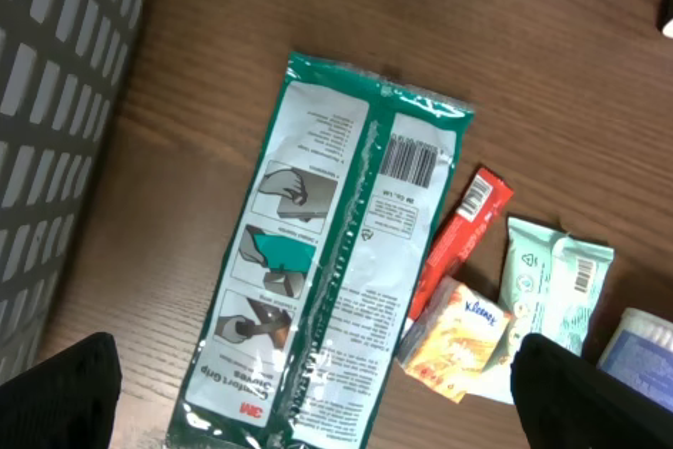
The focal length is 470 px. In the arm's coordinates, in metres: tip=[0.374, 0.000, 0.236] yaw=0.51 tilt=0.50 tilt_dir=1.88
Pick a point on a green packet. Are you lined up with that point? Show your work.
Green packet: pixel (360, 153)
Where the gripper would land: (277, 253)
Offset right in the picture ≈ 0.057 m
Offset up in the picture ≈ 0.070 m
Picture right, in the arm's axes = (cos(yaw), sin(yaw)) = (cos(0.51), sin(0.51)) = (0.873, 0.488)
Picture up, in the arm's axes = (-sin(yaw), cos(yaw)) = (-0.488, 0.873)
Move = offset right × picture right + offset up × picture up = 0.057 × (0.873, 0.488) + 0.070 × (-0.488, 0.873) = (0.016, 0.089) m
Goal = tip + move = (0.374, 0.000) + (0.016, 0.089) = (0.390, 0.089) m
Distance to move = √(0.016² + 0.089²) = 0.090 m
Lined up (within 0.02 m)? 0.090 ≥ 0.02, so no
